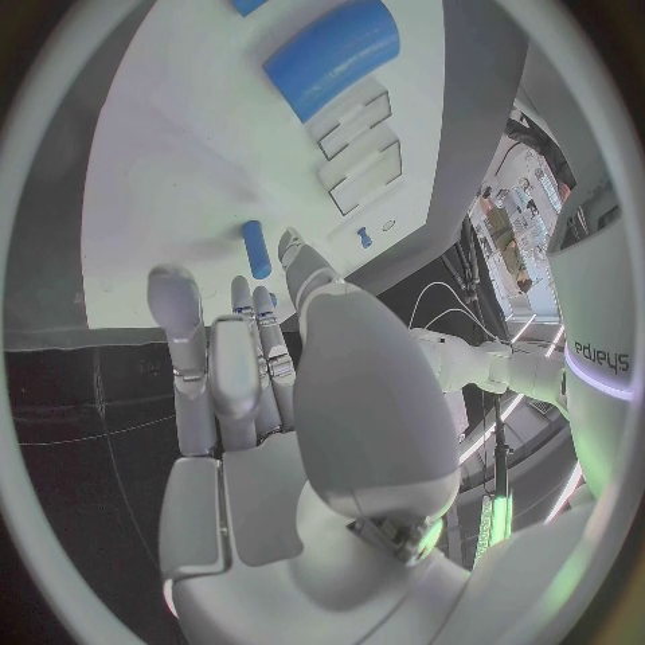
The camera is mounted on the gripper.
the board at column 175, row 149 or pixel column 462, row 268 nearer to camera board at column 175, row 149
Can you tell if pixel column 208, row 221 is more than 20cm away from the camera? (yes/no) no
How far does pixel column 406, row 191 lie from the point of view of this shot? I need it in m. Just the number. 0.189
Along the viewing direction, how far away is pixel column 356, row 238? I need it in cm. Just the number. 24.5
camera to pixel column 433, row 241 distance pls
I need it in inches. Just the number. 16.4
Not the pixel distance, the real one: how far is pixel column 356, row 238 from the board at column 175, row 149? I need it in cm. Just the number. 22.5
